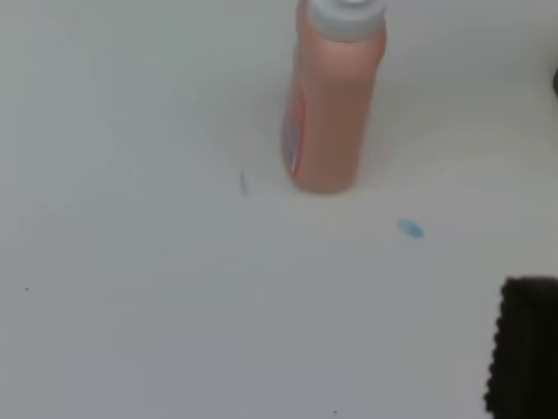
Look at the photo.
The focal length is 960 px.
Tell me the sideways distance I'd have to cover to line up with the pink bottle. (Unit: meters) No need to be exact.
right by 0.06
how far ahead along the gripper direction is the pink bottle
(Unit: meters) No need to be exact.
0.23
